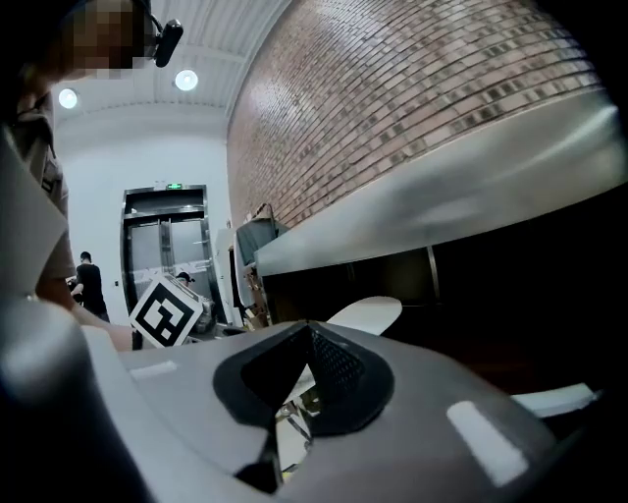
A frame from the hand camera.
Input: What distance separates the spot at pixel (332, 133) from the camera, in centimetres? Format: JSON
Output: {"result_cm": 76.4}
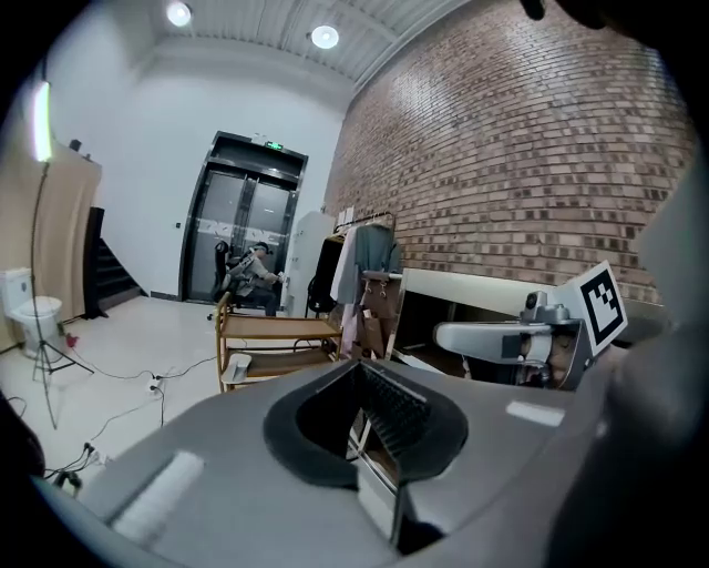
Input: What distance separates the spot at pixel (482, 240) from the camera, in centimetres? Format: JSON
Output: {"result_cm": 79.4}
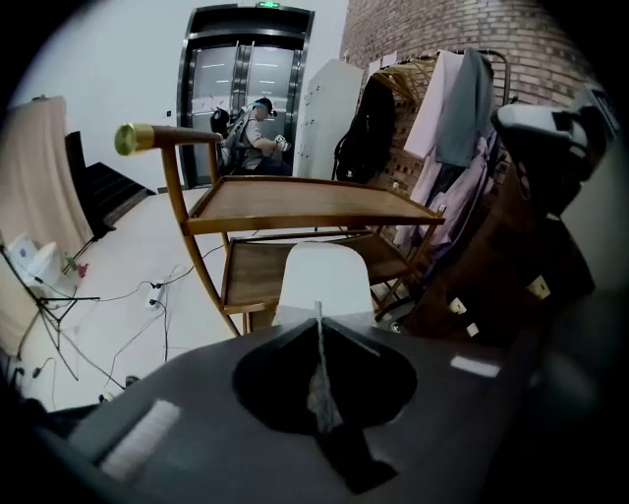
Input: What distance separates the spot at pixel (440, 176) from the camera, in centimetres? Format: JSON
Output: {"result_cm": 50.3}
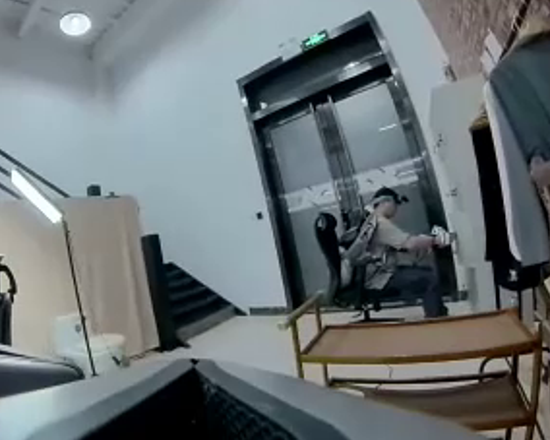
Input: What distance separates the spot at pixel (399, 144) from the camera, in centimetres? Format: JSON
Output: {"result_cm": 329.0}
